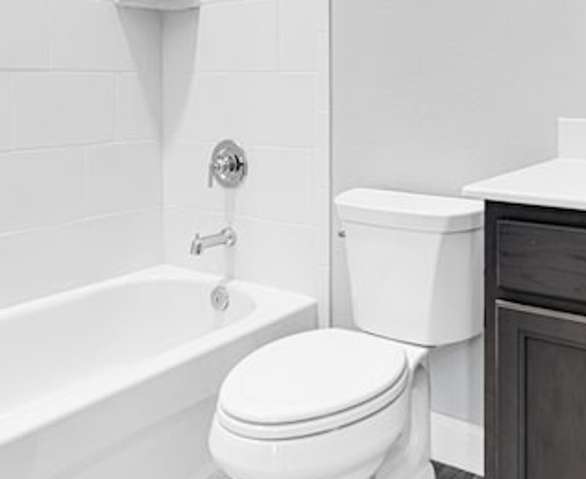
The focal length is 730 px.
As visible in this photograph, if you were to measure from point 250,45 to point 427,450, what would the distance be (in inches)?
51.6

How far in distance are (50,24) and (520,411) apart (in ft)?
5.61

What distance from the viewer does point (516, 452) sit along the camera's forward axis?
4.33 feet

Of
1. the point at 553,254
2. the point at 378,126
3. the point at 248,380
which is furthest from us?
the point at 378,126

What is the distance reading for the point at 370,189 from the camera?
2041 mm

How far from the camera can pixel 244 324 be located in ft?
6.63

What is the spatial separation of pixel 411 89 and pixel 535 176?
24.4 inches

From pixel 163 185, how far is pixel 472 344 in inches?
48.8

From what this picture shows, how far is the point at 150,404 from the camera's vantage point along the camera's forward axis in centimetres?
172

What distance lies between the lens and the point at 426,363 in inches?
71.9

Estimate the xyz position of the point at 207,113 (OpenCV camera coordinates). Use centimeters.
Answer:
(-28, -42, 244)

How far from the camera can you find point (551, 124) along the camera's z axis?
1.70m

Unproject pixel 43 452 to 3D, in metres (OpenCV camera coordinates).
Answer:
(-0.47, 0.40, 1.52)

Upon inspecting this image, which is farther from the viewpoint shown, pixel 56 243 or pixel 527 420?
pixel 56 243

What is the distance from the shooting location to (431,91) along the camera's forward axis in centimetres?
191

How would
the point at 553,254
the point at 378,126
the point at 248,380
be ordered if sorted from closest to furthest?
1. the point at 553,254
2. the point at 248,380
3. the point at 378,126

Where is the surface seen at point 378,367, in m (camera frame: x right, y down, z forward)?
(0.18, 0.27, 1.57)

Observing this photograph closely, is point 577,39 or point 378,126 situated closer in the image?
point 577,39

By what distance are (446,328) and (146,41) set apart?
143 cm

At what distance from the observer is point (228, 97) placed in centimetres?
237

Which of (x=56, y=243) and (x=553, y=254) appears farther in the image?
(x=56, y=243)

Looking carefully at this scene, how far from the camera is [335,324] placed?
2.24 m

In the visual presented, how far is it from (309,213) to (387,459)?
2.54 ft
